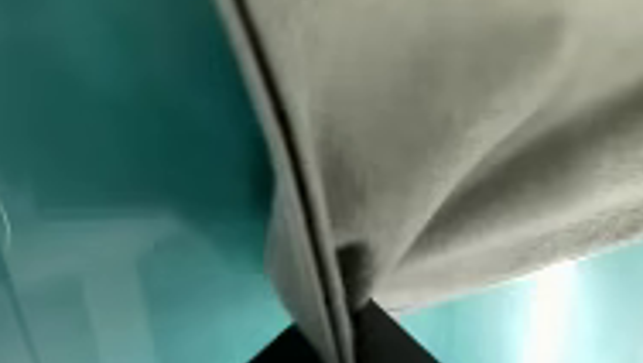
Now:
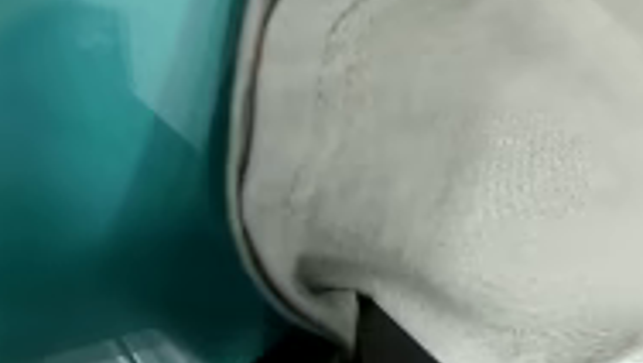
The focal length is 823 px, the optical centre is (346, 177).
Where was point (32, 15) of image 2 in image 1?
out of view
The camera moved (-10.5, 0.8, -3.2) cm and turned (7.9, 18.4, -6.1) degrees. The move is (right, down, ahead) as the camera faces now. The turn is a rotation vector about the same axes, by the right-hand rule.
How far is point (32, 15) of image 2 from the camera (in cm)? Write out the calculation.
Same point in image 1: out of view, so can't triangulate
Depth ≈ 10.9 cm
